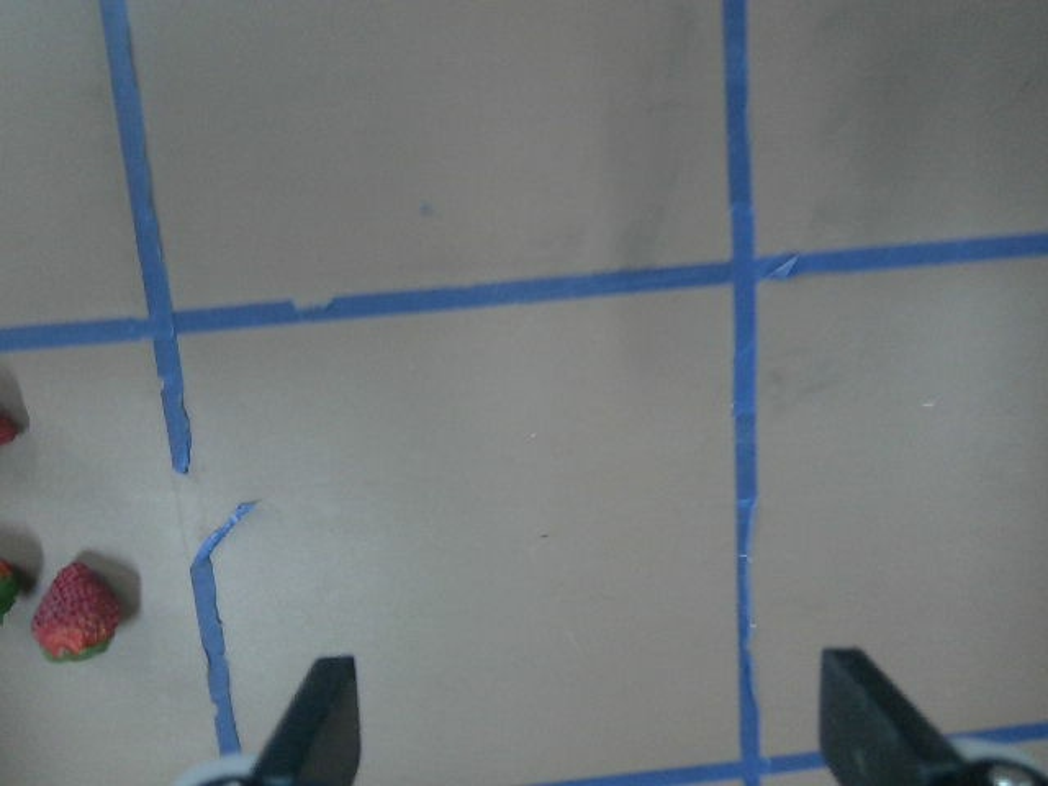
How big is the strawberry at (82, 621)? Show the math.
Actual span ≈ 3.0 cm
Endpoints: (44, 598), (110, 638)
Span in the image = sqrt((110 - 44)^2 + (638 - 598)^2) = 77 px
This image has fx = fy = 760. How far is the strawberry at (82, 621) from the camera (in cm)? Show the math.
Depth = focal length * actual span / span in the image = 760 * 3.0 / 77 = 29.6 cm
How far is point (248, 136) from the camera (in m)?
0.300
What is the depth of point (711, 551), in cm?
34.6
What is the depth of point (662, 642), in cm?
35.3
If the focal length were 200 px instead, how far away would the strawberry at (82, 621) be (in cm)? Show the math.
Depth = focal length * actual span / span in the image = 200 * 3.0 / 77 = 7.8 cm
